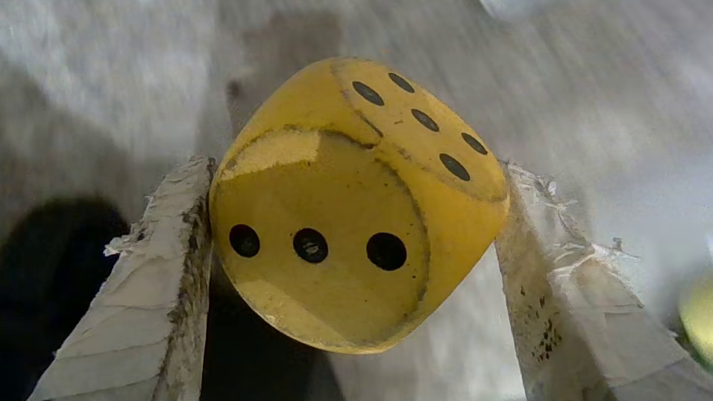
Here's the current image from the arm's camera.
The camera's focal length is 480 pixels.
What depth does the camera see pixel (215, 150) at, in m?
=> 0.398
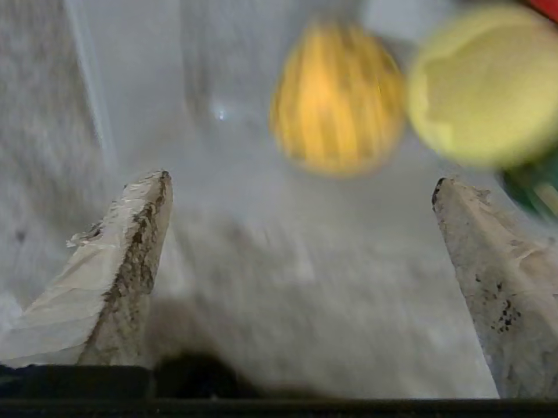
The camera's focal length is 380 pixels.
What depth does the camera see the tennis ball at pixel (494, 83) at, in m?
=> 0.135
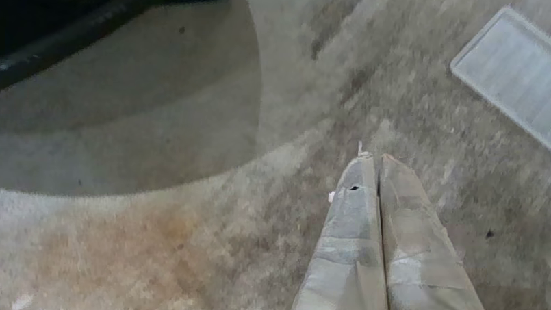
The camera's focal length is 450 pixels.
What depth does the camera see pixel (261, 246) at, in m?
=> 0.652
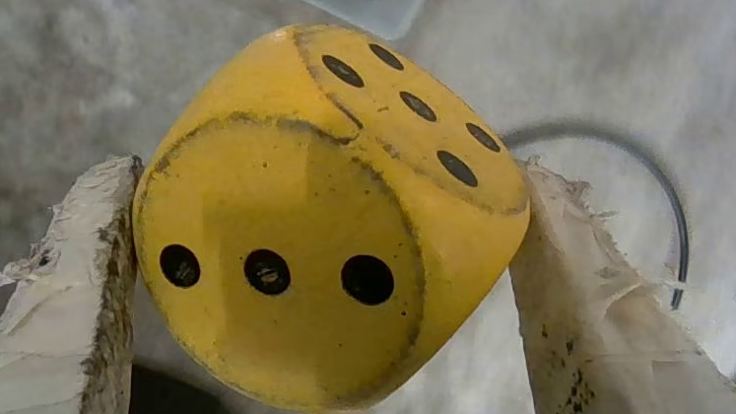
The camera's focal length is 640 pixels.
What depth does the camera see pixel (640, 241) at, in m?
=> 0.543
